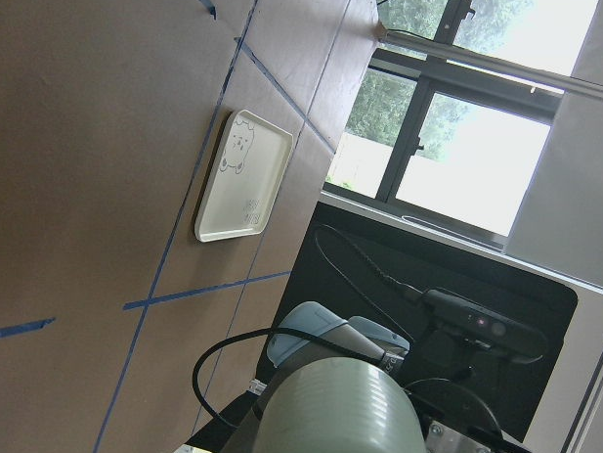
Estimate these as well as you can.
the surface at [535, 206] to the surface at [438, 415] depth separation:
196.5 cm
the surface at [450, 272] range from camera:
210.1 cm
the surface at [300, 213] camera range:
129.0 cm
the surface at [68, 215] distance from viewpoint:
45.3 cm
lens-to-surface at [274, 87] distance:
81.2 cm
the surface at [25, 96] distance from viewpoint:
36.4 cm
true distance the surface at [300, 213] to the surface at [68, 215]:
86.8 cm
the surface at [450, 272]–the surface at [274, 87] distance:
155.4 cm
